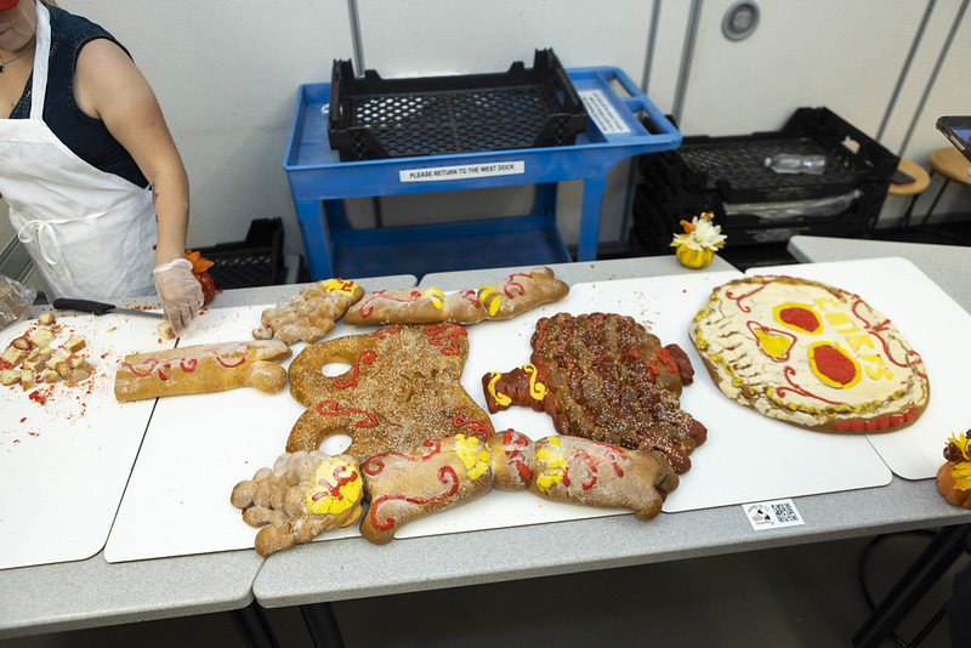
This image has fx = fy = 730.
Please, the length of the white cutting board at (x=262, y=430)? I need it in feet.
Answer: 3.8
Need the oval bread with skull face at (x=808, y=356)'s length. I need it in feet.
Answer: 1.4
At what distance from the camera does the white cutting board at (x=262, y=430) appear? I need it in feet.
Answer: 4.0
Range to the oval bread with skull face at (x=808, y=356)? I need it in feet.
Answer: 4.2
